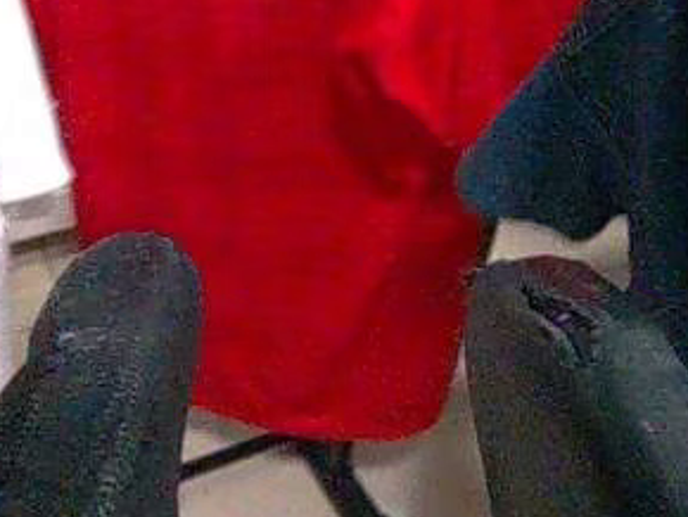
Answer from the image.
Can you tell how far the spot at pixel x=497, y=435 is from the camera?
[A] 2.1 in
[B] 3.6 in
[C] 6.0 in
=> B
Tell me the distance from the viewpoint to the spot at pixel x=437, y=58.
[A] 22.7 in
[B] 43.6 in
=> A
The spot at pixel x=667, y=371 is how far from the camera?
[A] 2.9 in
[B] 1.6 in
=> A
Guess how far the spot at pixel x=138, y=326 is from the lens.
[A] 9.4 in
[B] 3.1 in
[C] 5.4 in
=> B
From this vantage point, how far off is the spot at pixel x=338, y=359?
[A] 34.2 in
[B] 17.9 in
=> A
Would the spot at pixel x=345, y=397 be more than 60 in from the camera in this shot?
[A] No
[B] Yes
=> A
